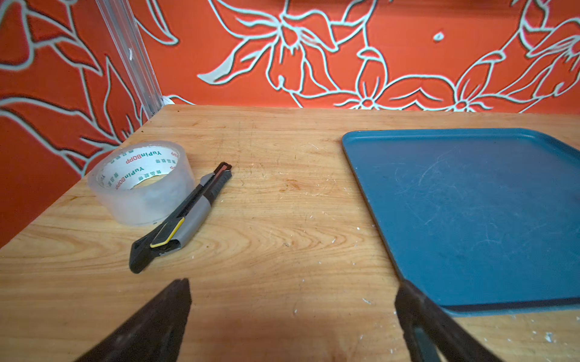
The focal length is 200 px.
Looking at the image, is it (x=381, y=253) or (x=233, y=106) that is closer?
(x=381, y=253)

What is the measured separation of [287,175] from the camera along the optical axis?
0.29 metres

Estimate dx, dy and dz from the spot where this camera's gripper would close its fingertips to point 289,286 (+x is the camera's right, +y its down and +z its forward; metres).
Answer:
(-0.004, 0.040, 0.081)

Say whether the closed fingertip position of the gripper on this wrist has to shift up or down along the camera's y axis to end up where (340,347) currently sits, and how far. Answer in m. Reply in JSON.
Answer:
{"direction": "down", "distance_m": 0.066}

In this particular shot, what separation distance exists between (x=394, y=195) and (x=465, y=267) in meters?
0.10

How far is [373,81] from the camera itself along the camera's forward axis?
46.2 cm

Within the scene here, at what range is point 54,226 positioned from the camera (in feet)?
0.71

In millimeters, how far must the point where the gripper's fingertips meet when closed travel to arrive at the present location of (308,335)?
84

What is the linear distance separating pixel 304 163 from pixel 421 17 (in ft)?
1.20

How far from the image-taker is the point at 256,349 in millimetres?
145

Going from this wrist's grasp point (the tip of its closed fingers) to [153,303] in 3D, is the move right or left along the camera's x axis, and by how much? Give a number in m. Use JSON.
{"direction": "left", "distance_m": 0.053}

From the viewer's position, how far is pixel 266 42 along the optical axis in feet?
1.34

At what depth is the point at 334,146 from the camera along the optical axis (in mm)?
345

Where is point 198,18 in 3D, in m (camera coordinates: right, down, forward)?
(-0.180, -0.275, 0.382)

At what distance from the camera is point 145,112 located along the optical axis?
43.5 cm

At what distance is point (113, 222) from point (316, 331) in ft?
0.77

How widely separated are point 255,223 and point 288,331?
10.2 centimetres

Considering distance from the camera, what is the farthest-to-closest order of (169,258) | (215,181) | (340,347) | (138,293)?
(215,181)
(169,258)
(138,293)
(340,347)

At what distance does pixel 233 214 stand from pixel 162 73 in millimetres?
384

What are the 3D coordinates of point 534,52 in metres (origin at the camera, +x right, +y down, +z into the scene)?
(0.515, -0.245, 0.432)

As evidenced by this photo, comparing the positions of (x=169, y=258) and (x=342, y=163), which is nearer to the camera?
(x=169, y=258)

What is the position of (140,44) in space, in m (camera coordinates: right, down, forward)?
(-0.300, -0.239, 0.398)

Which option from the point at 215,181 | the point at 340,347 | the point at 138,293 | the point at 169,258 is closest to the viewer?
the point at 340,347

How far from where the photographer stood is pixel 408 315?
85mm

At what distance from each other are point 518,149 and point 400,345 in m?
0.39

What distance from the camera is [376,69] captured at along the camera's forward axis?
1.466 ft

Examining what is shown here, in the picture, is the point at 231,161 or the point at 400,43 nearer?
the point at 231,161
